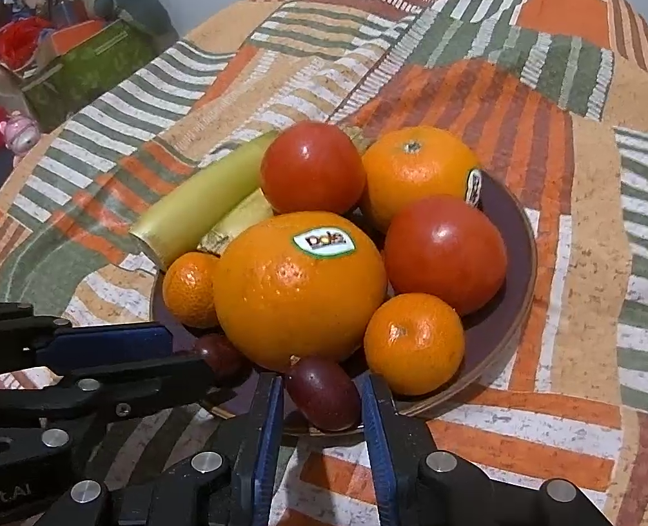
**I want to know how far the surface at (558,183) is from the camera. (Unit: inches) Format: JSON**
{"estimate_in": 7.9}

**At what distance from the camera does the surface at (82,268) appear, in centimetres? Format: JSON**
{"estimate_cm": 24.5}

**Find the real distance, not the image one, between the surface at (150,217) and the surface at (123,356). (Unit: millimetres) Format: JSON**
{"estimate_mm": 80}

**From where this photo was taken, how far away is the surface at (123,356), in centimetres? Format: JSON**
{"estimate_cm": 14.1}

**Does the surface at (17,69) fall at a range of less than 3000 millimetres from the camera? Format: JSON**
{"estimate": true}

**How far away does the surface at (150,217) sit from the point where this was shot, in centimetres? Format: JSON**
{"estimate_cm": 19.1}

